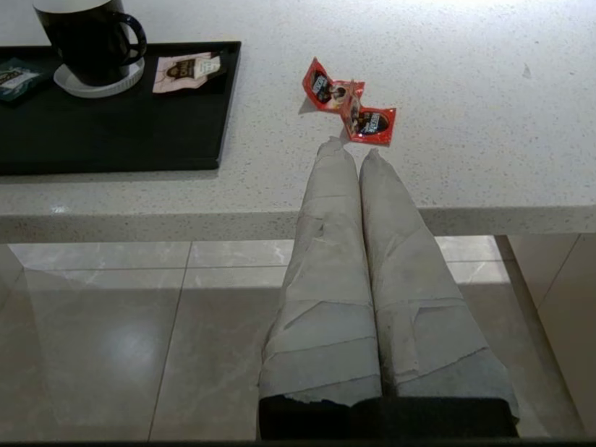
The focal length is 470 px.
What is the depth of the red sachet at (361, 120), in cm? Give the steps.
Real size: about 6.1 cm
Edge pixels: (339, 113), (392, 130)
Apparent size = sqrt((392 - 339)^2 + (130 - 113)^2) = 56 px
Depth = focal length * real size / apparent size = 470 * 6.1 / 56 = 51.2 cm
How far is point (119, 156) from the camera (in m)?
0.460
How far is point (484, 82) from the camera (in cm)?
54.7
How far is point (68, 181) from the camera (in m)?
0.437
